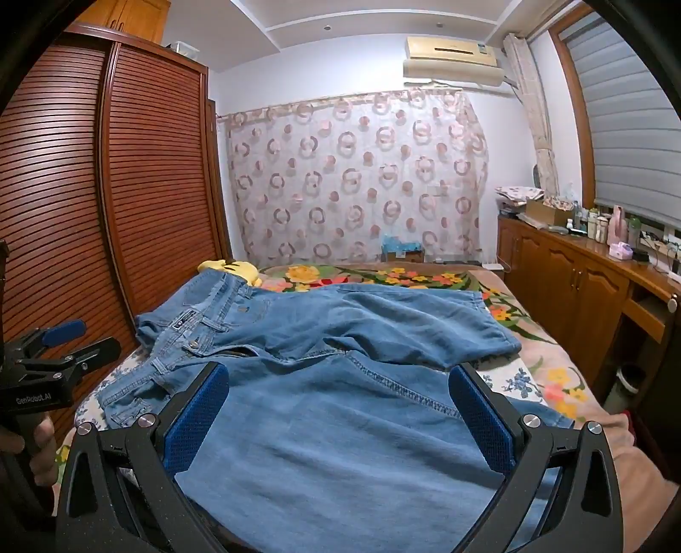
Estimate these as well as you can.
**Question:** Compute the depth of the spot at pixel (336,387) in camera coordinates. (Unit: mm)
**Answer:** About 291 mm.

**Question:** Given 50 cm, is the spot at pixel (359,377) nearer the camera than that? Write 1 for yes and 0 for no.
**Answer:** 1

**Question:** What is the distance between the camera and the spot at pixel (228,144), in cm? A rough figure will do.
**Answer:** About 200 cm.

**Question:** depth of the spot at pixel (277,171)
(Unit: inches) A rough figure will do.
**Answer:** About 80 in.

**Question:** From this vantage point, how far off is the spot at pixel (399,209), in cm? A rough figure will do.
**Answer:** About 201 cm.

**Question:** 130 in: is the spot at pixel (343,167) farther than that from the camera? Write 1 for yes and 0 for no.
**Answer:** 0

